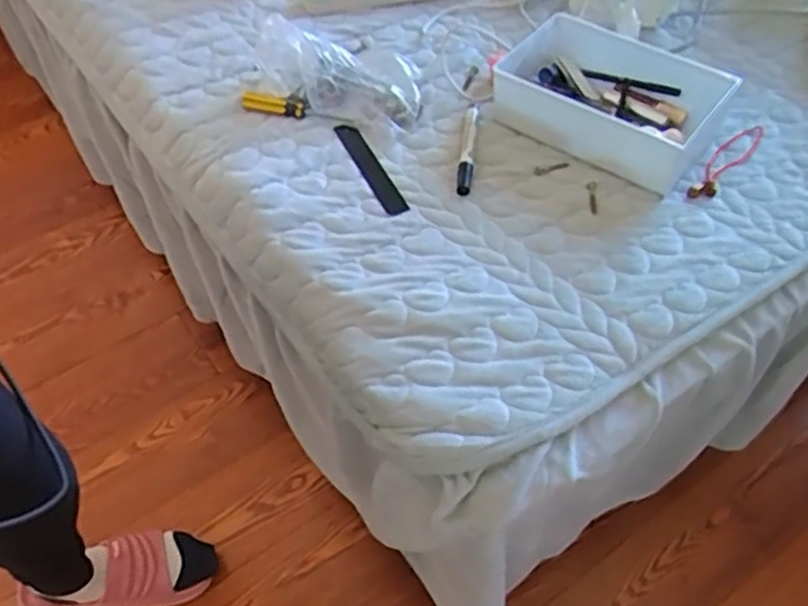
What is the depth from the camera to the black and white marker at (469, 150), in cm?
70.1
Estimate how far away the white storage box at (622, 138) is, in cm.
71.3
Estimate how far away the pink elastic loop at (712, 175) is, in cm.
69.9
